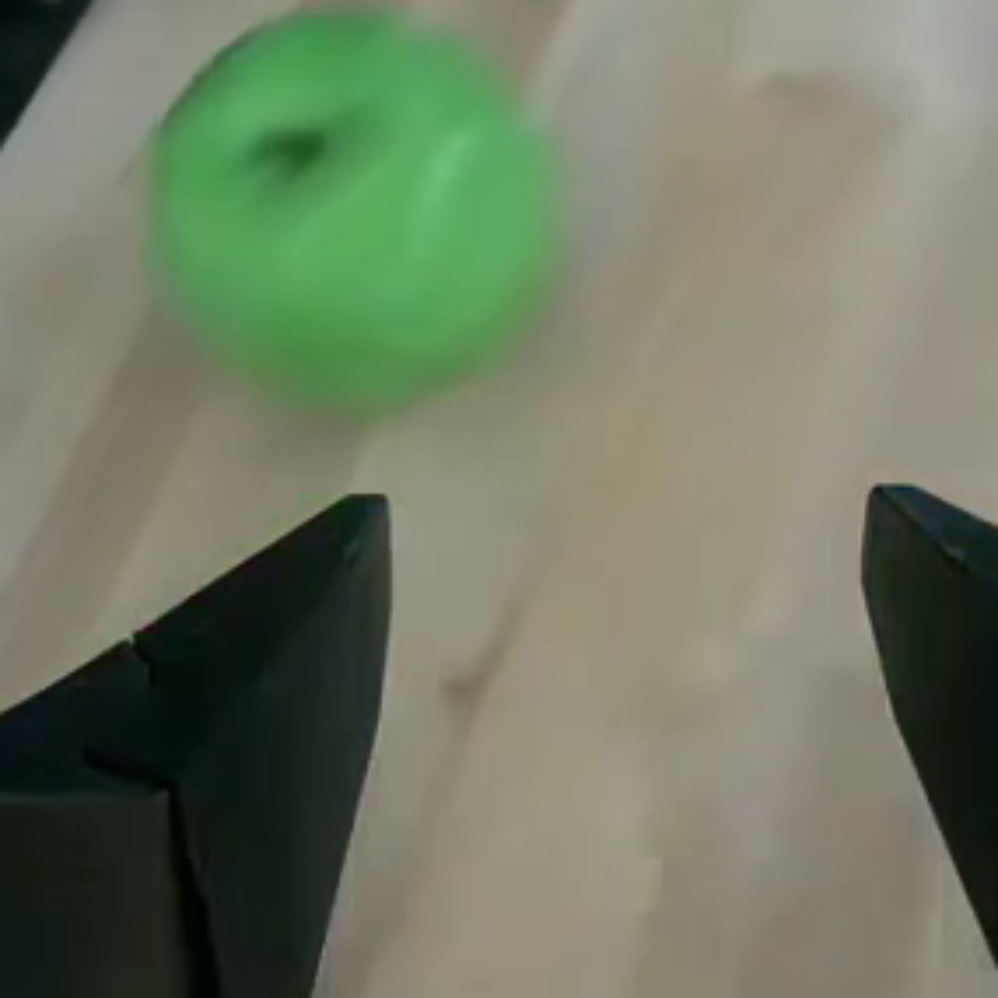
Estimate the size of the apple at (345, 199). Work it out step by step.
Real span ≈ 7.7 cm
Edges: (229, 49), (478, 370)
Apparent span = √((478 − 229)² + (370 − 49)²) = 406 px
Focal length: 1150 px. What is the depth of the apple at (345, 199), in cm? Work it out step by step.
Distance from the camera = focal length × real span ÷ apparent span = 1150 × 7.7 ÷ 406 = 21.8 cm
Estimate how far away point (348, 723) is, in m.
0.091
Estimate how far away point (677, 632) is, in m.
0.225
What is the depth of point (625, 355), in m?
0.251
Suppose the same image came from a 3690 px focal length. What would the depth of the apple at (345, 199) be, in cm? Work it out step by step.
Distance from the camera = focal length × real span ÷ apparent span = 3690 × 7.7 ÷ 406 = 70.0 cm
